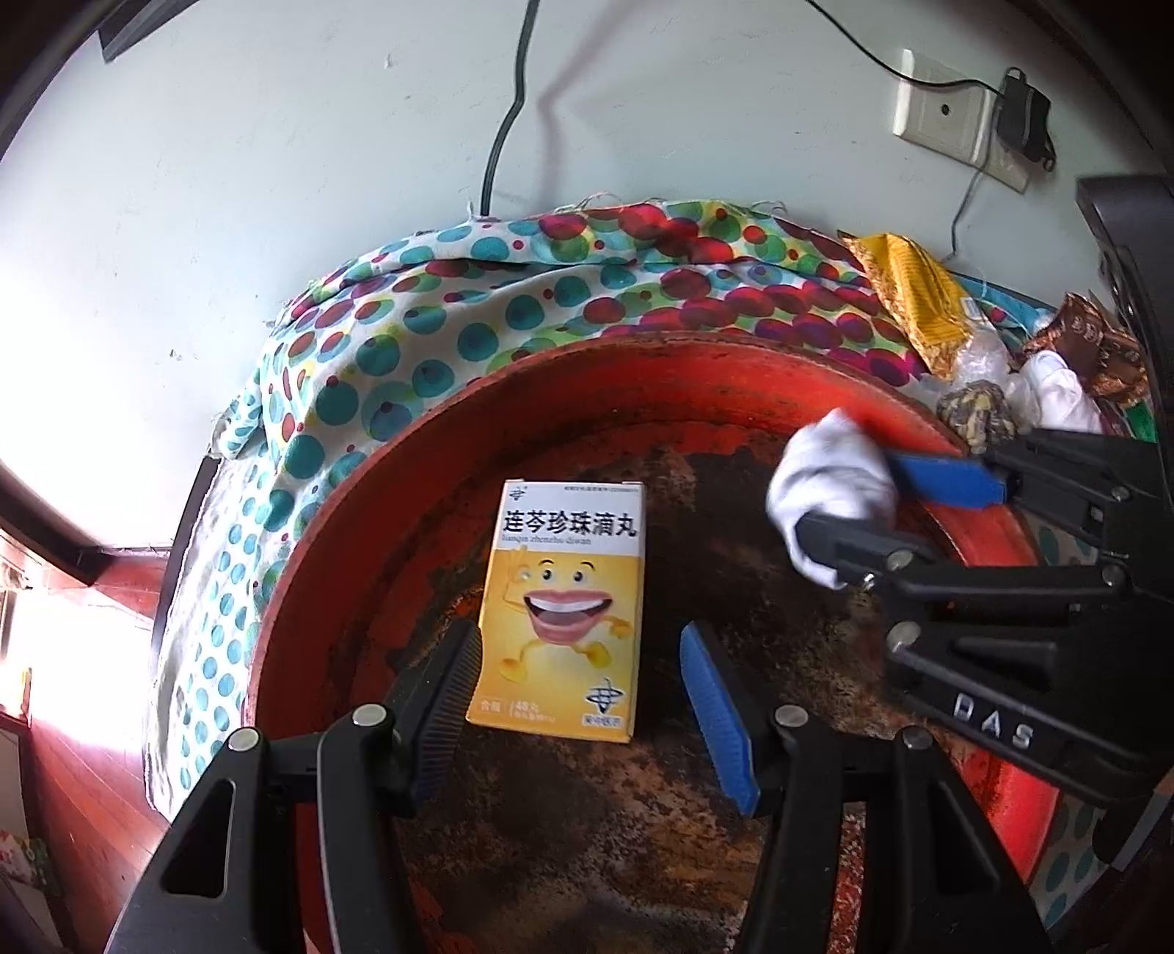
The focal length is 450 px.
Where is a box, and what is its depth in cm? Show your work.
Pixel: (564, 577)
Endpoints: (482, 598), (639, 613)
Apparent size = sqrt((639 - 482)^2 + (613 - 598)^2) = 158 px
True size: about 5.1 cm
Depth = focal length * true size / apparent size = 450 * 5.1 / 158 = 14.5 cm
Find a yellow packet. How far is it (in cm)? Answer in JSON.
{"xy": [919, 293], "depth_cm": 21.1}
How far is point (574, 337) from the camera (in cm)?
24.0
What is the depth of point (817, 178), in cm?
24.4
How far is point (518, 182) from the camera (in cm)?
26.6
